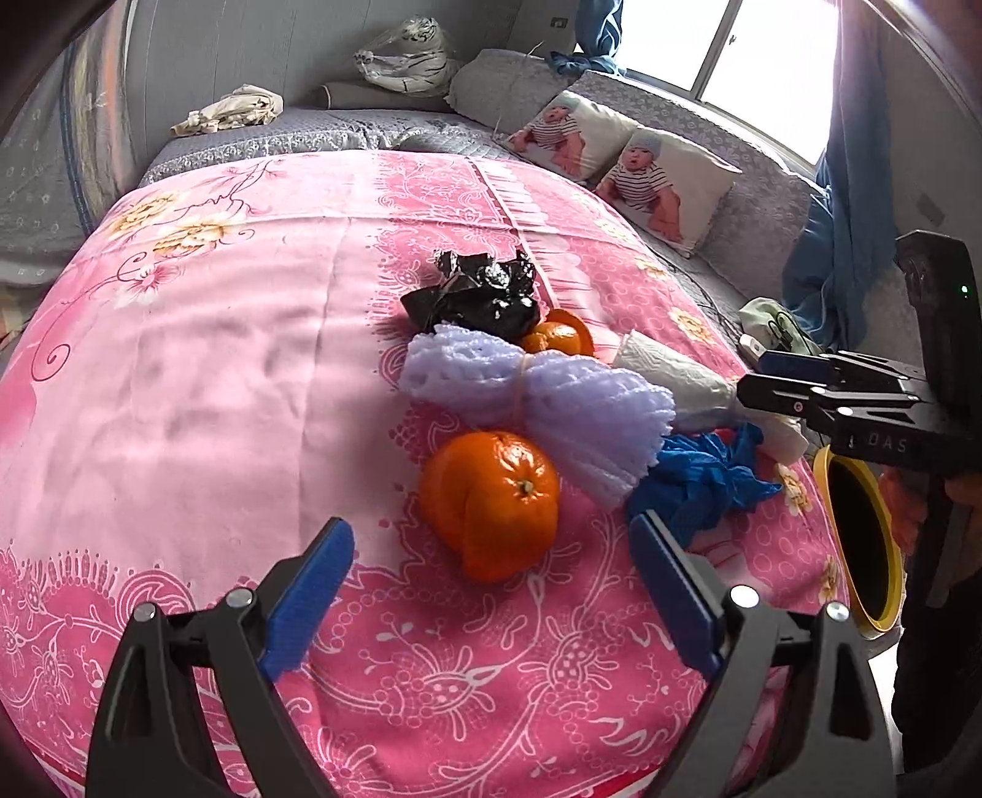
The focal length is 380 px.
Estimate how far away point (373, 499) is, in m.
0.153
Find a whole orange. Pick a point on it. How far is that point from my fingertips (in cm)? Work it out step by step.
Where the fingertips would meet: at (491, 516), depth: about 13.1 cm
Whole orange: at (494, 498), depth: about 13.2 cm
Ahead = object depth - fingertip depth = 13.2 - 13.1 = 0.1 cm
Right of the fingertips: about 0.1 cm
Down from the fingertips: about -0.6 cm
Distance = sqrt(ahead^2 + right^2 + down^2) = sqrt(0.1^2 + 0.1^2 + (-0.6)^2) = 0.6 cm
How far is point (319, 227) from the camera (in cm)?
26.7
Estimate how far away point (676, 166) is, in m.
0.846
